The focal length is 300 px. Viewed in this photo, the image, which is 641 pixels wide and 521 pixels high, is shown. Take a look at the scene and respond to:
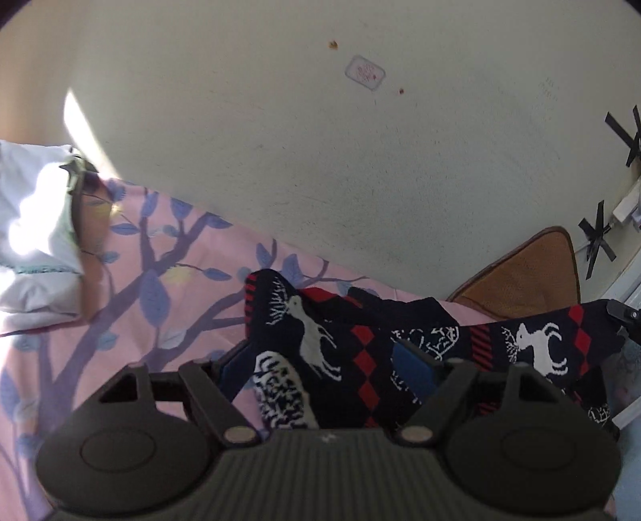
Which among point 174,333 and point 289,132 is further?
point 289,132

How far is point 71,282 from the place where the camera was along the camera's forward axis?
0.153m

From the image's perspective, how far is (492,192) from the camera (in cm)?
31.8

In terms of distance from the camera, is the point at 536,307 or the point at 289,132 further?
the point at 536,307

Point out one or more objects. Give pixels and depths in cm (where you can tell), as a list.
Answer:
- sock (537, 345)
- pink sheet (132, 289): 20.0 cm

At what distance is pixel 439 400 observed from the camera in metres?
0.072

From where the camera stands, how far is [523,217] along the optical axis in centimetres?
34.3

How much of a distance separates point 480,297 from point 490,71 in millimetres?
328

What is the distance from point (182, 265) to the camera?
246mm

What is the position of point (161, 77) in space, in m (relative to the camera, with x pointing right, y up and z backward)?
(-0.157, 0.186, -0.201)

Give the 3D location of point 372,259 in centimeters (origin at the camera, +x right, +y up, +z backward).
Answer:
(5.5, 2.0, -37.3)

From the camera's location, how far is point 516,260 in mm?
384

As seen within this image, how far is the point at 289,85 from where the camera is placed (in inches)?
8.99

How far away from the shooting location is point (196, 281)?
24.2cm

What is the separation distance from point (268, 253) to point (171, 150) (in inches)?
6.03

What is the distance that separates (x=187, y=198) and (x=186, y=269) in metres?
0.096

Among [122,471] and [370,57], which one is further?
[370,57]

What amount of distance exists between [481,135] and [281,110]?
212 millimetres
